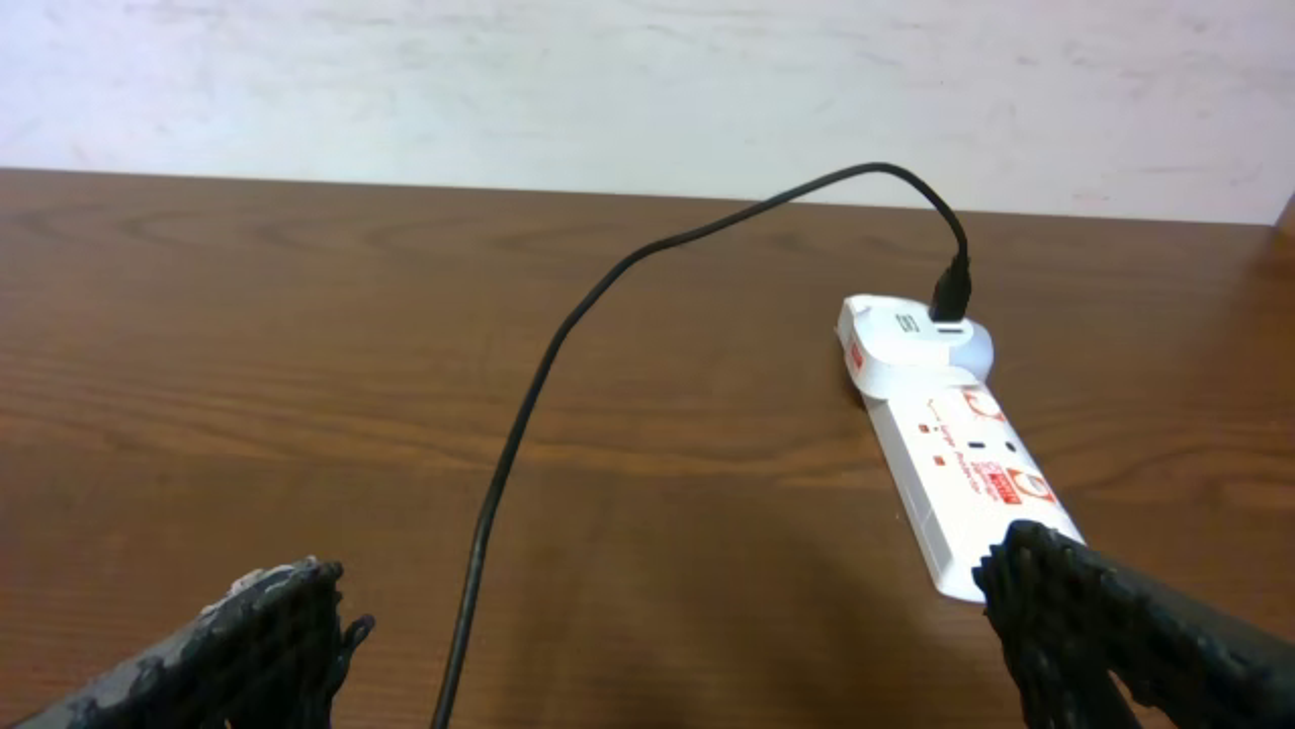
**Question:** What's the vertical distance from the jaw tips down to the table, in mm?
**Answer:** 157

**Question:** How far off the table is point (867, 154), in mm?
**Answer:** 47

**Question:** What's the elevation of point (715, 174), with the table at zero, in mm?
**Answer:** 21

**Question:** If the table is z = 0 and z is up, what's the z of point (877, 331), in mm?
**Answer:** 57

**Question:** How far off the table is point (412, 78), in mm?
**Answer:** 94

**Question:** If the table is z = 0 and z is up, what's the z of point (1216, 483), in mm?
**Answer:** 0

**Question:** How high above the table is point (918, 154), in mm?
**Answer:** 49

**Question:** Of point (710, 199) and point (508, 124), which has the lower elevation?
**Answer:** point (710, 199)

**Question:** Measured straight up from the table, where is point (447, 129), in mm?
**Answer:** 52

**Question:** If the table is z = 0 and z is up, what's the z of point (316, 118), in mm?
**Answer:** 56

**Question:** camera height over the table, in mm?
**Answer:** 242

